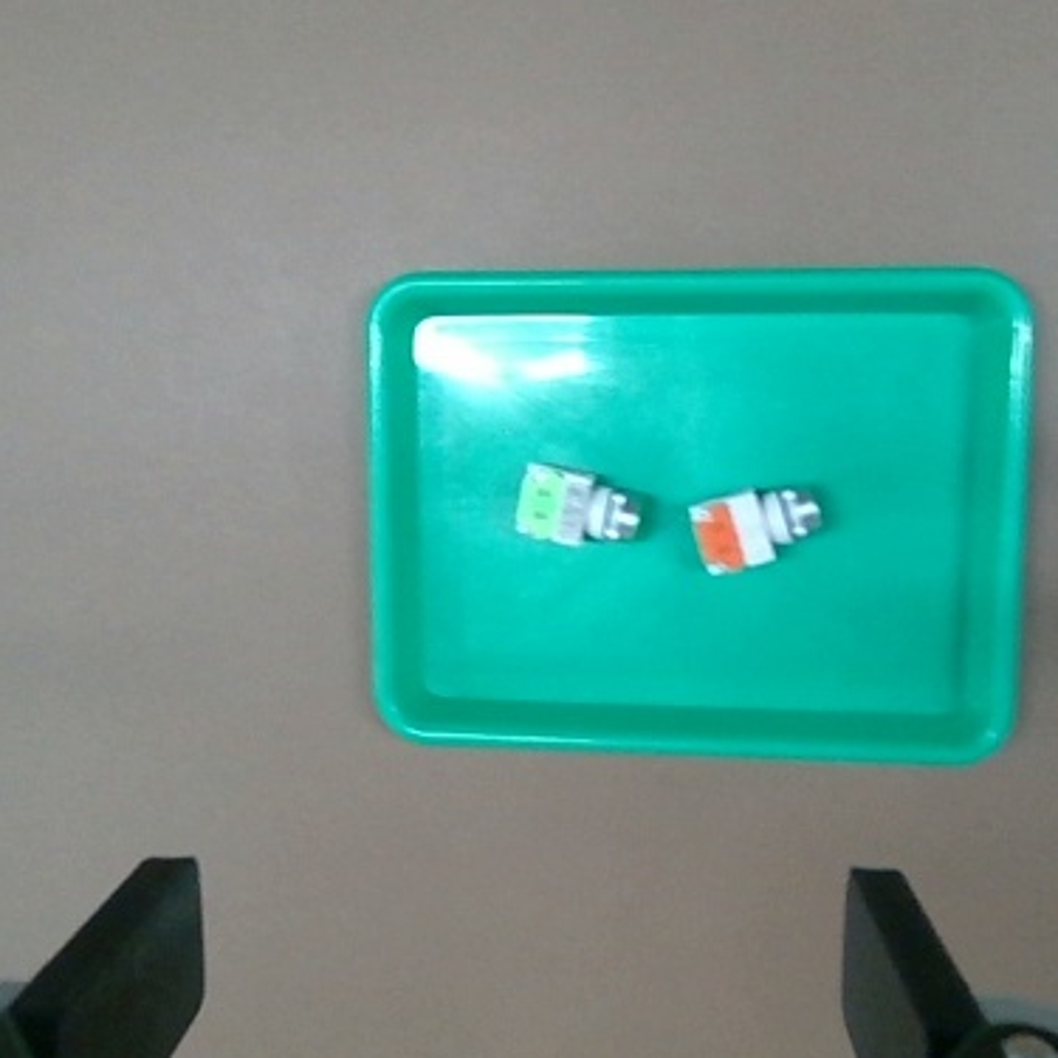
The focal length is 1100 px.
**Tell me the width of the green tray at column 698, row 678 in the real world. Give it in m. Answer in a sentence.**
Measured across, the green tray at column 698, row 678 comes to 0.341 meters.

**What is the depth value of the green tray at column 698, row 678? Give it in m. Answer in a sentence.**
The green tray at column 698, row 678 appears at a camera distance of 0.603 meters.

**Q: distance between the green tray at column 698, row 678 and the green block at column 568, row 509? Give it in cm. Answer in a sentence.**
Between the green tray at column 698, row 678 and the green block at column 568, row 509, the distance is 12.1 centimeters.

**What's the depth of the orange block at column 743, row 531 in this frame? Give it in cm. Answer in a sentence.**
The depth of the orange block at column 743, row 531 is 56.0 centimeters.

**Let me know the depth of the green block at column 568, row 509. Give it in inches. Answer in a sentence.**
The depth of the green block at column 568, row 509 is 22.5 inches.

